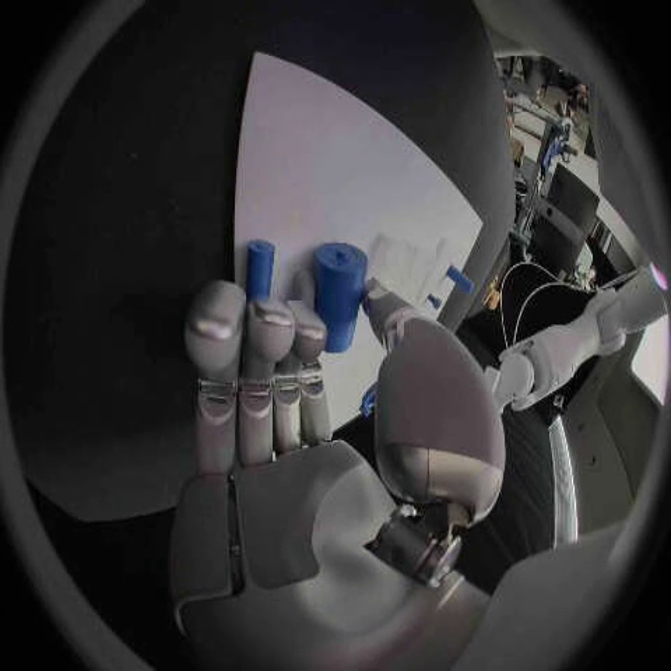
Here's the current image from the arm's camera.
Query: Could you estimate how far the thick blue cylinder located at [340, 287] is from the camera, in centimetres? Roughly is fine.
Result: 11 centimetres
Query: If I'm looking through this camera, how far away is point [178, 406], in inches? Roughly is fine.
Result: 5 inches
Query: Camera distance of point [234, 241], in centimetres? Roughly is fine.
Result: 9 centimetres
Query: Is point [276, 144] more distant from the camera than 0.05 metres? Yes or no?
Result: yes
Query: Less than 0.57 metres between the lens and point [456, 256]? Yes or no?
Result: yes
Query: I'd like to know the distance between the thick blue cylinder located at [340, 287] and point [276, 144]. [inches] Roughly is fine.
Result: 3 inches
